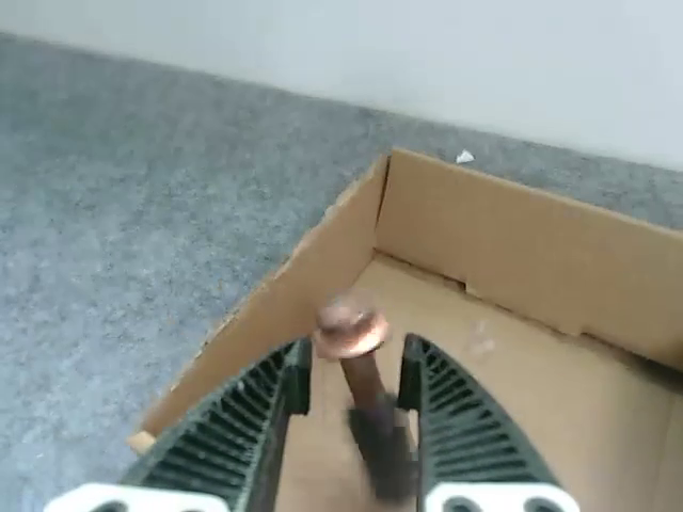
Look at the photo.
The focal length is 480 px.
Could you work out the distance between pixel (216,28) and pixel (473,479)? (Unit: mm) Format: JSON
=> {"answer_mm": 362}
Guess how far pixel (42,344) is from the lens. (Unit: mm) Format: JSON
=> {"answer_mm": 217}
What's farther from the viewpoint: pixel (216,28) or pixel (473,479)? Format: JSON
=> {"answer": "pixel (216,28)"}
Determine whether pixel (184,69) or pixel (442,169) is closer to the camera. Format: JSON
=> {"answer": "pixel (442,169)"}
Tell me which of pixel (374,448) and pixel (476,111) is more distant from the lens. Format: JSON
=> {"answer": "pixel (476,111)"}
